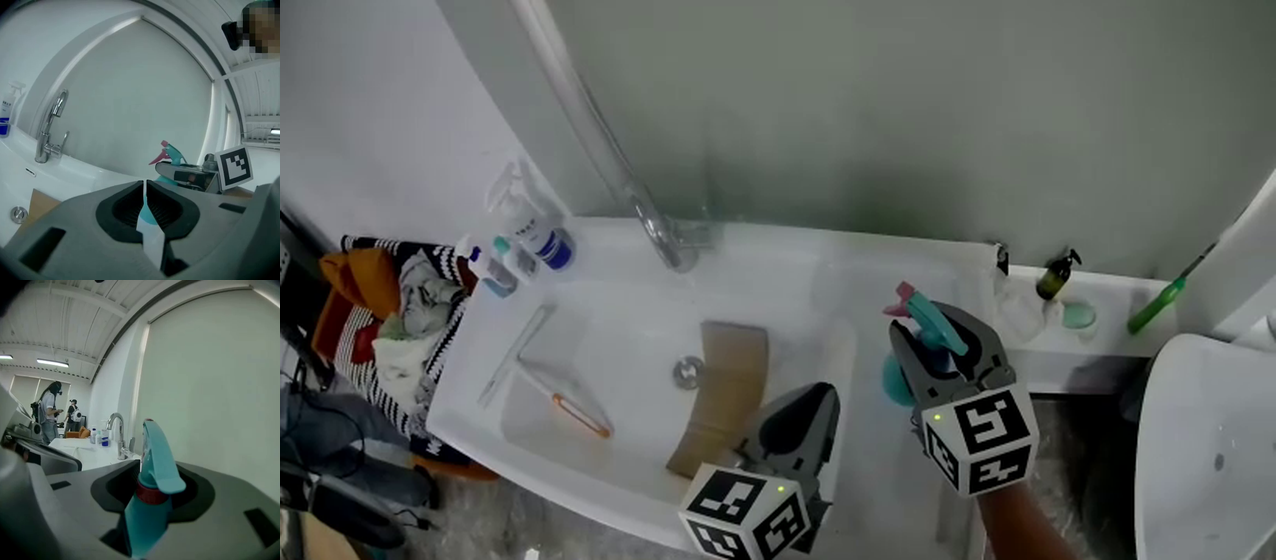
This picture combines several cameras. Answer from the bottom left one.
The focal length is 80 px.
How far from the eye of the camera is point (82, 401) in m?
3.51

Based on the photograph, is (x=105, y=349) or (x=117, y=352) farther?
(x=105, y=349)

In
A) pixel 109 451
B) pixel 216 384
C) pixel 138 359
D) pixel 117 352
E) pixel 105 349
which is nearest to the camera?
pixel 216 384

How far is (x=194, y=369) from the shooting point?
15.39 inches

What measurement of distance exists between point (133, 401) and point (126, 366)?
0.36 m

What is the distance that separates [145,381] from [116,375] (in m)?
0.38

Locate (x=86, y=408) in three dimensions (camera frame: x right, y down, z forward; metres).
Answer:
(-2.546, -0.543, 3.621)

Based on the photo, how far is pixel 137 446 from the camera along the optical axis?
0.76 m

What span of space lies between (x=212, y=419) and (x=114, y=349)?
204.1cm

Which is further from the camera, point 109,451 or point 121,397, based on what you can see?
point 121,397

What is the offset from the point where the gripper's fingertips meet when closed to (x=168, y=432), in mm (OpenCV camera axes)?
(177, 32, 406)

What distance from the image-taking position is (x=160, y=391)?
0.60 metres

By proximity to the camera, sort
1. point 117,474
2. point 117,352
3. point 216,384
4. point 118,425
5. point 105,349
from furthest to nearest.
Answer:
1. point 105,349
2. point 117,352
3. point 118,425
4. point 216,384
5. point 117,474

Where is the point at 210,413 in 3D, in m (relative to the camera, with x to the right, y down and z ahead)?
(0.350, -0.035, 0.322)

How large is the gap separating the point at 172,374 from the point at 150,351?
0.47 meters

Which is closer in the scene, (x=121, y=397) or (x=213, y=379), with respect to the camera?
(x=213, y=379)

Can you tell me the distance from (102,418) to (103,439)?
20.50 inches

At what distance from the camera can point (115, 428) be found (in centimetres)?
71.4

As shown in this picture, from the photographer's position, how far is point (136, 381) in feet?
2.69

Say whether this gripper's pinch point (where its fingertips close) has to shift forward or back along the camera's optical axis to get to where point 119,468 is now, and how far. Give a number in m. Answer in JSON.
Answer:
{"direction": "back", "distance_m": 0.027}

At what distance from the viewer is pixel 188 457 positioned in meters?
0.40

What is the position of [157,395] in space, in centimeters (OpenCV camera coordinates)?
(13.1, -19.0, 61.5)

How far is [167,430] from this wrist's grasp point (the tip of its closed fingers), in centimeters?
44.8

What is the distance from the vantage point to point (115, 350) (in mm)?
1244

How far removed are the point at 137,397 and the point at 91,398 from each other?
2.51 m

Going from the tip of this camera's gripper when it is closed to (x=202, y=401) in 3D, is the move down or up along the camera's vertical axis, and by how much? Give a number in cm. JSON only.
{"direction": "up", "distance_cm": 15.2}

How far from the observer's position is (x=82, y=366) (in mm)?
2559
